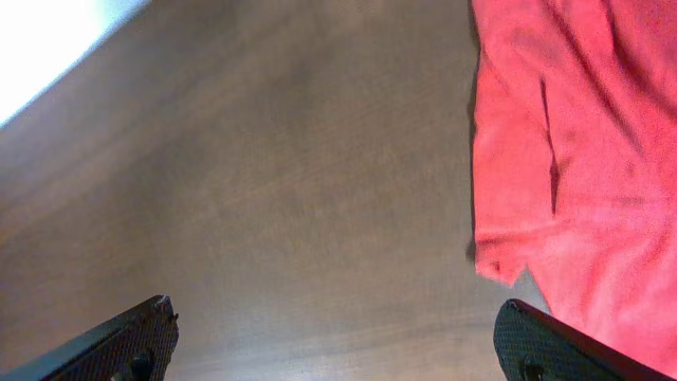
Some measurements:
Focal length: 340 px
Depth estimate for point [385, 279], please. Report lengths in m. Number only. 0.295
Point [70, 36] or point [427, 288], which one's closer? point [427, 288]
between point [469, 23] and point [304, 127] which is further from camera point [304, 127]
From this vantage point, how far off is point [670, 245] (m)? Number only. 0.223
